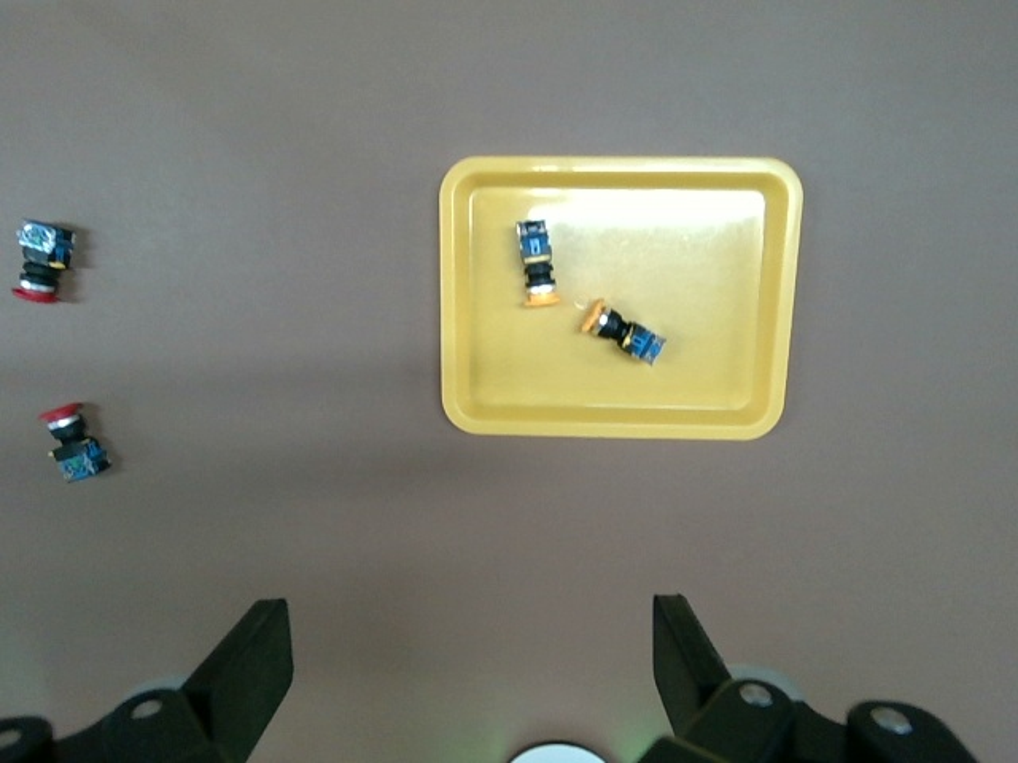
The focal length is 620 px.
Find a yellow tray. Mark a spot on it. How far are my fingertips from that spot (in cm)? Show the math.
Where the fingertips would meet: pixel (472, 607), depth ≈ 16.4 cm
Yellow tray: pixel (699, 383), depth ≈ 62.2 cm
Ahead = object depth - fingertip depth = 62.2 - 16.4 = 45.8 cm
Right of the fingertips ≈ 19.9 cm
Down from the fingertips ≈ -6.0 cm
Straight-line distance = √(ahead² + right² + down²) = √(45.8² + 19.9² + (-6.0)²) = 50.3 cm
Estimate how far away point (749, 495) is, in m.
0.64
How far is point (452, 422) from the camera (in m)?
0.61
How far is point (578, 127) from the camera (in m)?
0.58
